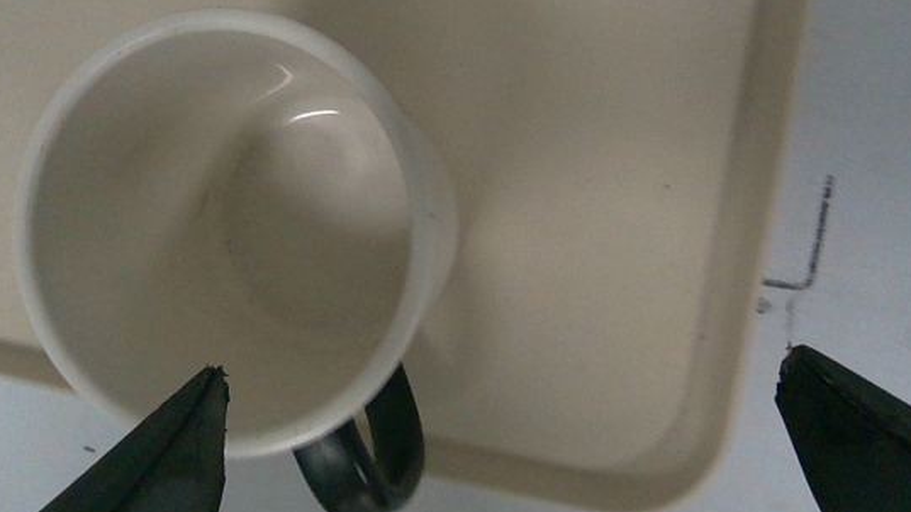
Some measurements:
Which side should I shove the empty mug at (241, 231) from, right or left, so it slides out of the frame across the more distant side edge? left
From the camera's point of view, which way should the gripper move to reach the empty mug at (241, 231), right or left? left
